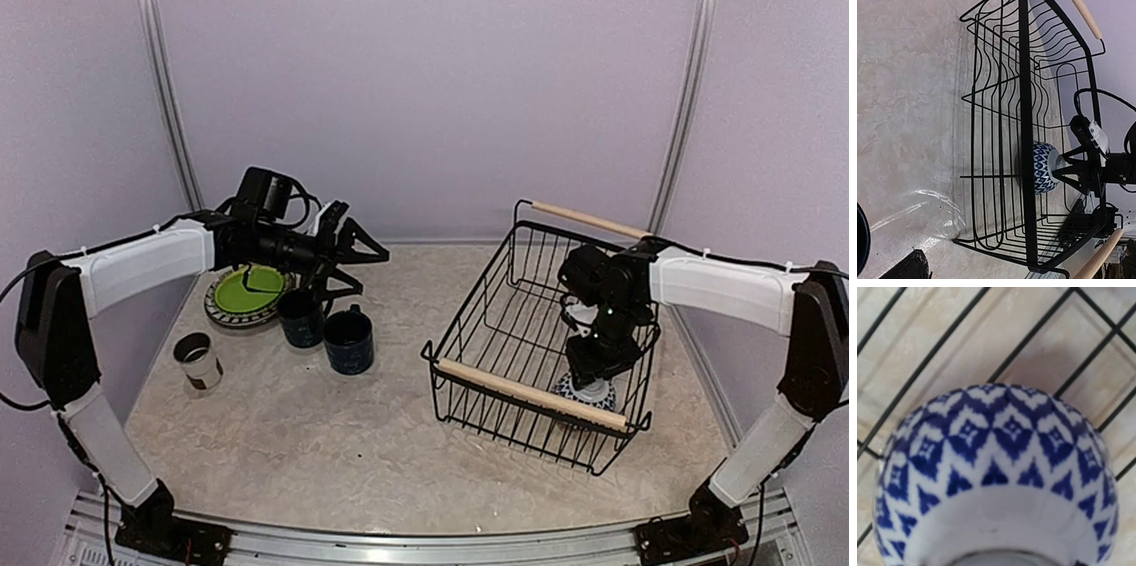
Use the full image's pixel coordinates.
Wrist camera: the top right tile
what is distance of the bowl @ (x=1041, y=167) to the camera
Tell me briefly.
=> The camera is separated from the bowl @ (x=1041, y=167) by 0.445 metres.
Where does the bowl @ (x=1041, y=167) sit, left or right, with respect to the gripper? Tell me briefly.
=> Measured against the claw, the bowl @ (x=1041, y=167) lies right.
